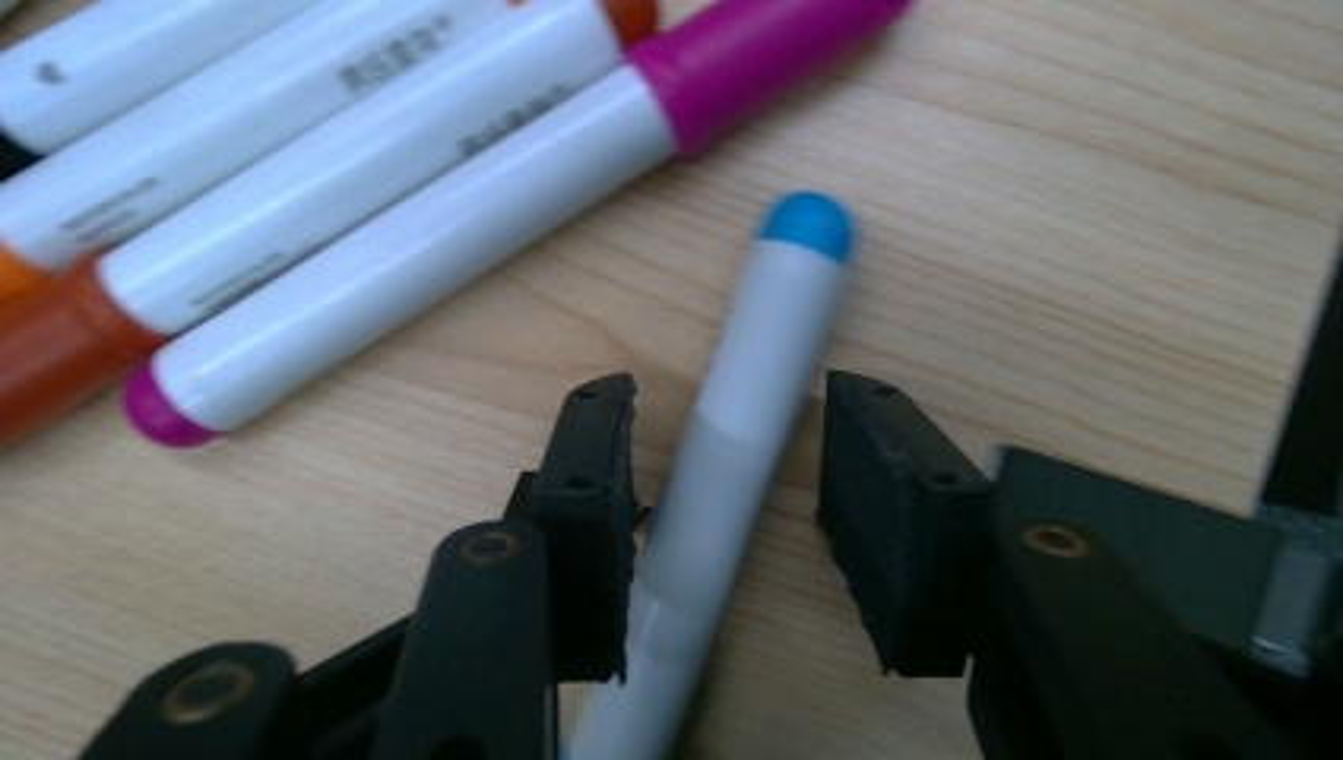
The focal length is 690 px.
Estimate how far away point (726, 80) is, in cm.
9.9
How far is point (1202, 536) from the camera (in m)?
0.11
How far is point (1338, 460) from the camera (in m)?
0.10
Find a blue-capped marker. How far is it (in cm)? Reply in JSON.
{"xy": [787, 305], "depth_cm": 10.1}
